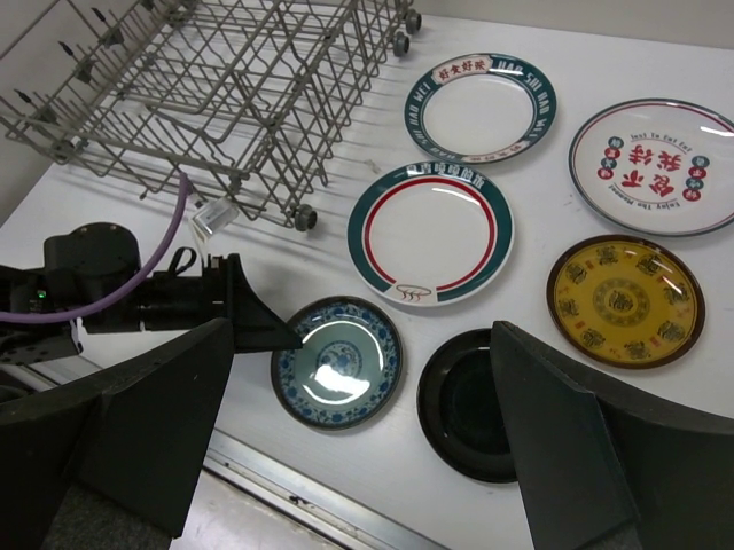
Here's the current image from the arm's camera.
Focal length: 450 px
Toward the green-rimmed plate @ 479,108, the pale teal patterned plate @ 333,383 needs a camera-frame move of 191 mm right, 350 mm up and 117 mm forward.
Carrying the pale teal patterned plate @ 333,383 to the dish rack @ 200,73 means a horizontal move to the left in the frame.
Toward the black plate @ 460,413, the dish rack @ 200,73 needs a camera-frame move of 389 mm right, 485 mm down and 308 mm back.
